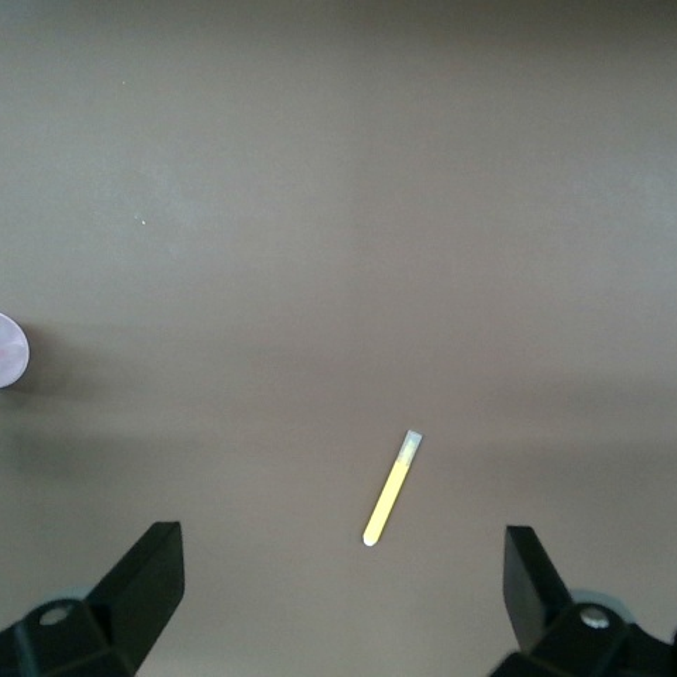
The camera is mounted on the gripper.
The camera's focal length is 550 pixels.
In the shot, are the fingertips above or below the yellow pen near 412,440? below
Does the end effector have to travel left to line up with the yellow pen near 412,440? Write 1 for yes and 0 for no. 0
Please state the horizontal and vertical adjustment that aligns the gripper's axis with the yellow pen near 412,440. right 4.2cm, then down 9.1cm
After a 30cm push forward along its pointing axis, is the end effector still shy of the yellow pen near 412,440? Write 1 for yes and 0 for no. 1
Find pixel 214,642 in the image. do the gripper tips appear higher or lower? higher
